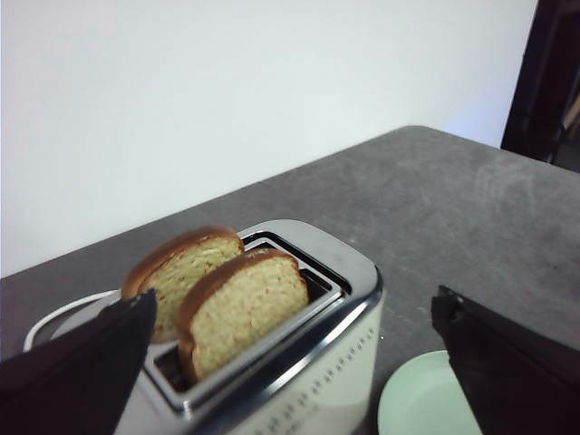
(1) If I crop a thin strip at a time from the left side, which of the toaster at column 303, row 381 or the brown-crusted bread slice at column 178, row 263 stays in the picture longer?
Solution: the toaster
(2) Which direction, right or left as seen by the camera, moves the brown-crusted bread slice at column 178, row 263 horizontally farther from the toaster at column 303, row 381?
Solution: left
(3) If a marble started at the plate at column 423, row 402 and rolled straight toward the right edge of the photo, would it cross the photo's centre line?
Solution: no
(4) Sliding the camera sideways to get the plate at column 423, row 402 out of the shot quickest, which way should it move, left or right?
Solution: left
